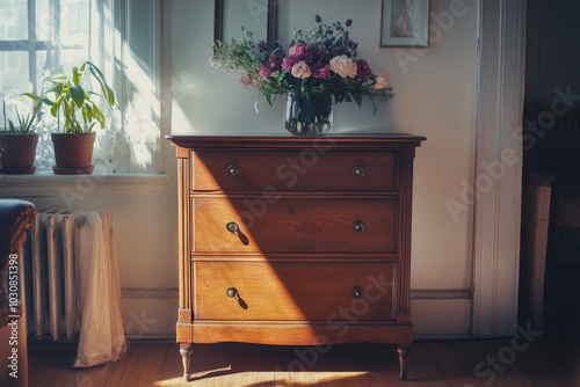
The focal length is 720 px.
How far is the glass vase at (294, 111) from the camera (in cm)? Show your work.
Endpoints: (284, 113), (333, 113)
Physical size: about 20.7 cm
Size in pixels = 333 - 284 = 49 px
Distance = focal length * physical size / size in pixels = 720 * 20.7 / 49 = 304.2 cm
